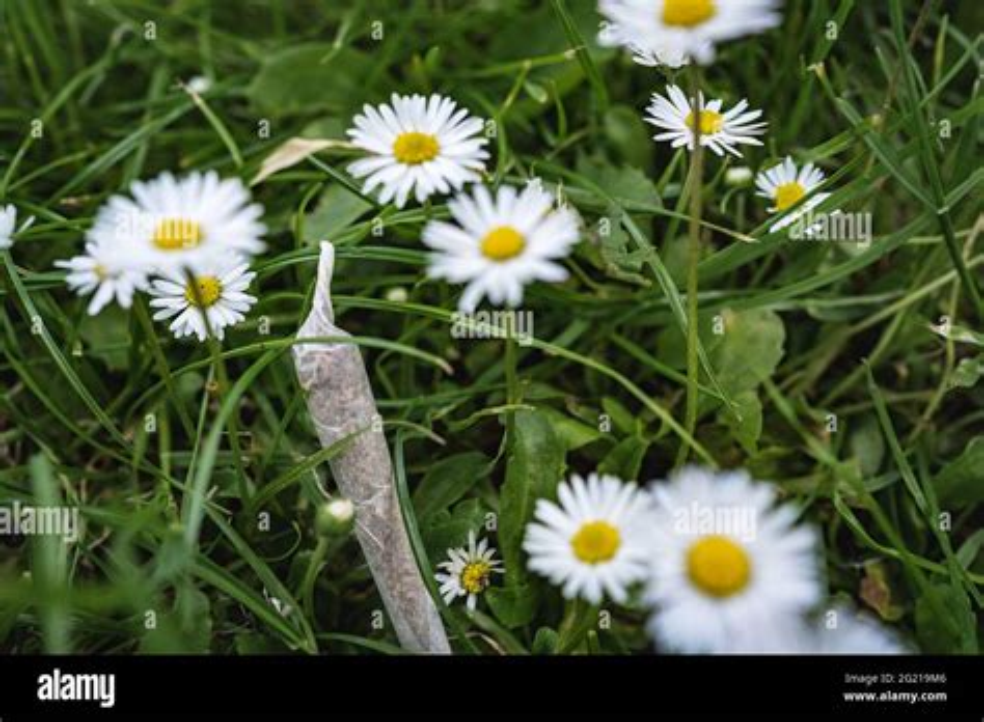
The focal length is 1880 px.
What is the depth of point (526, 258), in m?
0.264
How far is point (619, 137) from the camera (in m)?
0.376
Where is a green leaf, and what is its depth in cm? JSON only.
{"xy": [526, 482], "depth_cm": 30.8}
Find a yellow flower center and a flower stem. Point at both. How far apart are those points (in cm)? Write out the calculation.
Yellow flower center: at (719, 567), depth ≈ 25.9 cm
Flower stem: at (694, 256), depth ≈ 28.6 cm
Offset across the image ≈ 4.4 cm
Depth offset = 28.6 − 25.9 = 2.7 cm
Straight-line distance = √(offset across the image² + depth offset²) = √(4.4² + 2.7²) = 5.2 cm
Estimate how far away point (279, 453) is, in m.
0.331
